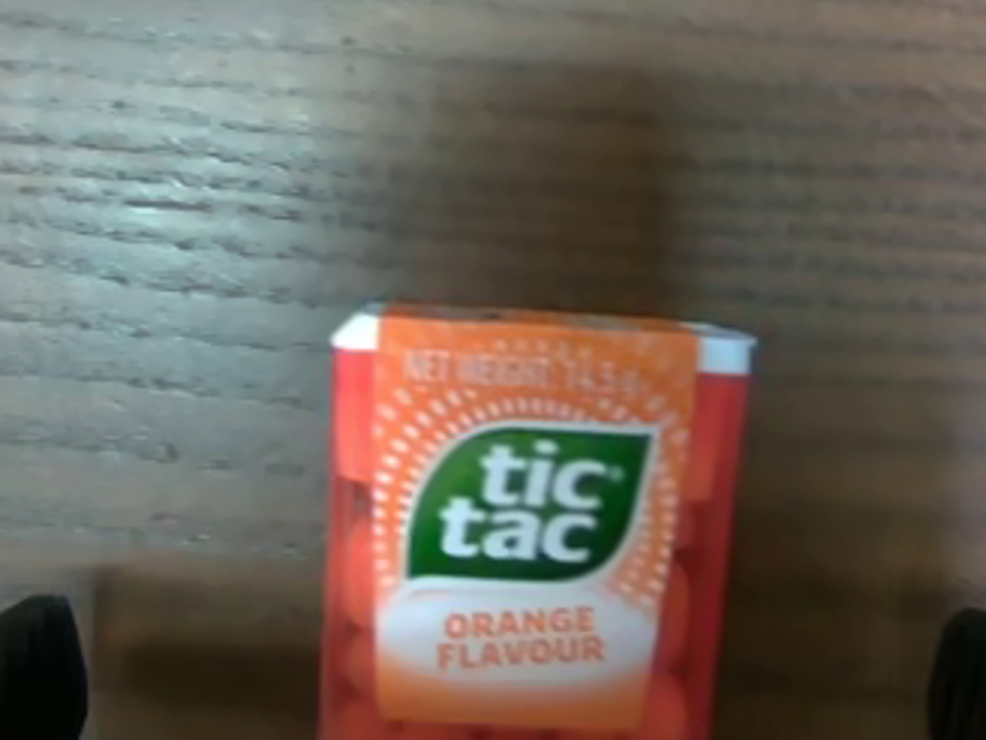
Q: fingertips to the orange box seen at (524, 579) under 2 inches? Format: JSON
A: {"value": true}
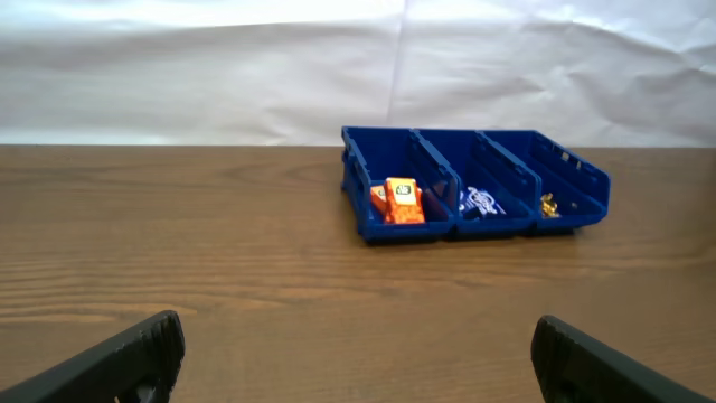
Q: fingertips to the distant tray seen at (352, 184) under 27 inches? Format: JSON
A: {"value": true}
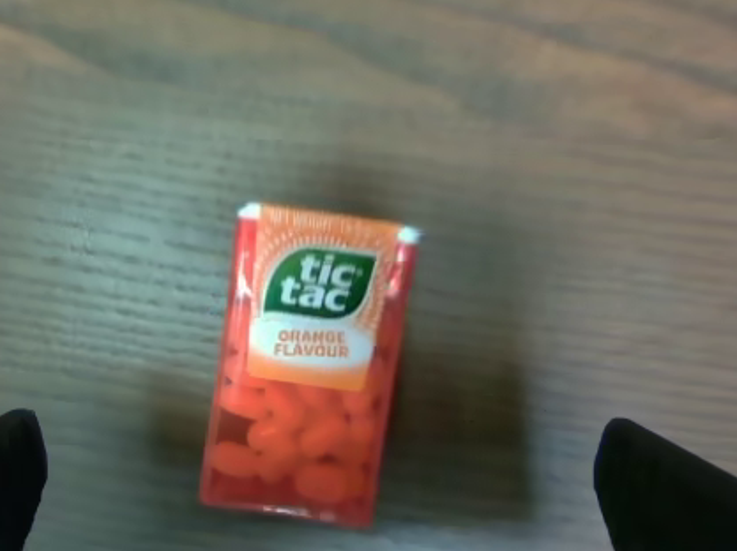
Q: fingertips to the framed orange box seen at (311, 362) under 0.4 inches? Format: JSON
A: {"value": false}
